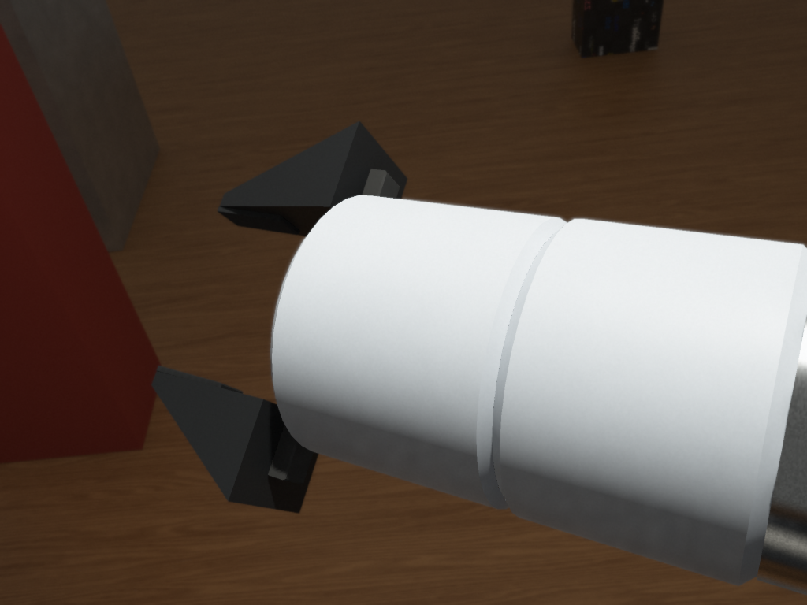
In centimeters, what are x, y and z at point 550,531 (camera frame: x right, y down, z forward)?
(25.5, 39.8, 132.2)

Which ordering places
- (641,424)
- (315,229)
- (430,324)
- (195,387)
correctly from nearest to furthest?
(641,424) < (430,324) < (315,229) < (195,387)

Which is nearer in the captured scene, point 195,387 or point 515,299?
point 515,299

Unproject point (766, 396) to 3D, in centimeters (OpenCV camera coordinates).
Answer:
(6.4, 1.7, 13.5)

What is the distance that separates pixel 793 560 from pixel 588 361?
0.052m

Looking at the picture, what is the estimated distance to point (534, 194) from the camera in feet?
6.733

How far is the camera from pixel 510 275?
0.164 m

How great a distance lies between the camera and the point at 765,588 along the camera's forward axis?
121.1 centimetres

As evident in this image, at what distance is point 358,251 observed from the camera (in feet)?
0.596

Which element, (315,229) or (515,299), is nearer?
(515,299)

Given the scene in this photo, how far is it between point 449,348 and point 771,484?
0.217ft

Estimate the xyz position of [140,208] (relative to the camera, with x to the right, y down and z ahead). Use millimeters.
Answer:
(-759, -272, 2198)

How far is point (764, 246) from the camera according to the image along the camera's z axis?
0.516ft

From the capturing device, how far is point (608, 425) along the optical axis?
0.147 metres

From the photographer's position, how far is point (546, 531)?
1.323 metres

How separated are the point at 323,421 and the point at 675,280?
8.8 cm

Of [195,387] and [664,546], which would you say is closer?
[664,546]

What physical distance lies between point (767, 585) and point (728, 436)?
1272mm

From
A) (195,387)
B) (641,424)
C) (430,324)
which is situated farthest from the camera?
(195,387)

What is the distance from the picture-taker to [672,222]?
1.905 metres

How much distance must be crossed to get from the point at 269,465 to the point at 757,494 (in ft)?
0.402

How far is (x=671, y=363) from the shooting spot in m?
0.143

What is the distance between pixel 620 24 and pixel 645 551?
8.661 ft
